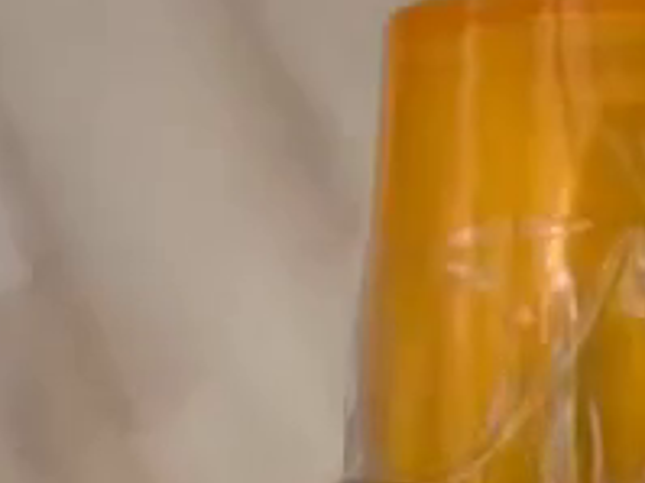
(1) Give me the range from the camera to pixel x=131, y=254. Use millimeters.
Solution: It's roughly 466 millimeters from the lens.
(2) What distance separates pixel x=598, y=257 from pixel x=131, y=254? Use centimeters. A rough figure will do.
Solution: About 40 centimeters.
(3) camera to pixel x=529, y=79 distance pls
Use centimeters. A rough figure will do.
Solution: Roughly 8 centimeters.
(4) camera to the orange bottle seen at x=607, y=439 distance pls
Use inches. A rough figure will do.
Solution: Maybe 3 inches.
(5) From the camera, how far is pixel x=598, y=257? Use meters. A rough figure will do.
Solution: Its depth is about 0.08 meters.
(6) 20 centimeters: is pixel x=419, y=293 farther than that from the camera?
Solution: No.
